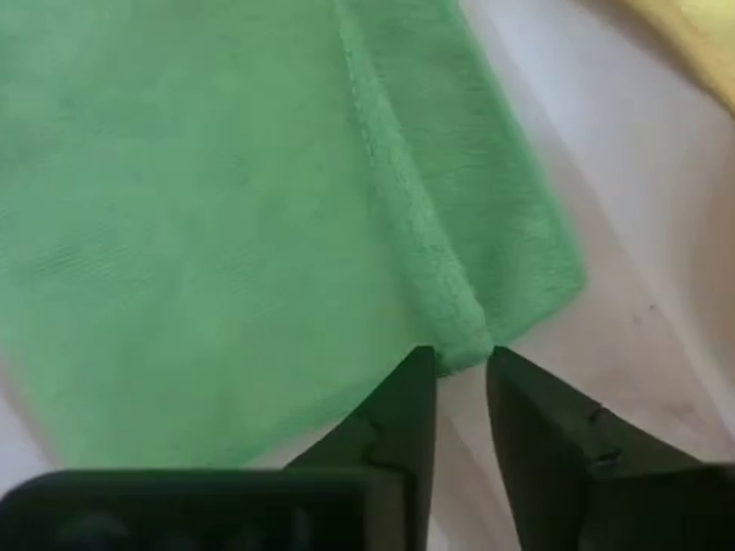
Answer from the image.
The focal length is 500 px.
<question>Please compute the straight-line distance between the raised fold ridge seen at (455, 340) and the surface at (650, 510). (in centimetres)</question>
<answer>9.5 cm</answer>
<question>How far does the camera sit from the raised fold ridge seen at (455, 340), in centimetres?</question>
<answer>13.9 cm</answer>
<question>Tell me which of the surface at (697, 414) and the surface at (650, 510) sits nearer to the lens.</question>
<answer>the surface at (650, 510)</answer>
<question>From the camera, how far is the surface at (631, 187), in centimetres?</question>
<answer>13.2 cm</answer>
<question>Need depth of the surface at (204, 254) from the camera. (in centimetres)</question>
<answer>14.7 cm</answer>
